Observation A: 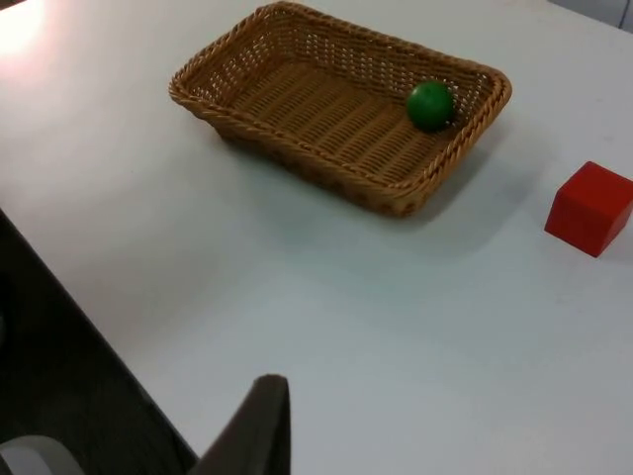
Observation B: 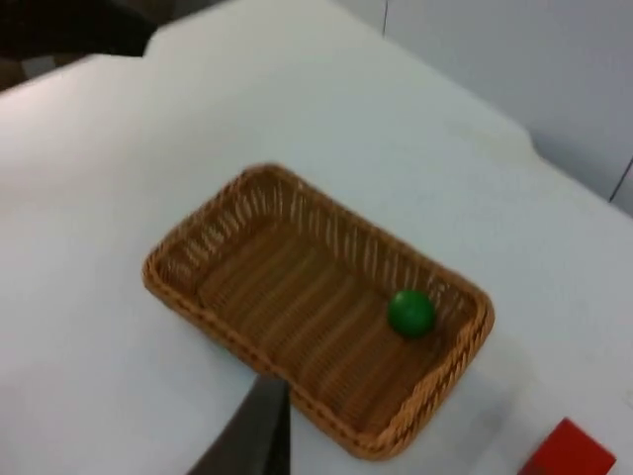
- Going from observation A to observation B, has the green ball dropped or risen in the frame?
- Dropped
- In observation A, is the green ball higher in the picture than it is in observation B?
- Yes
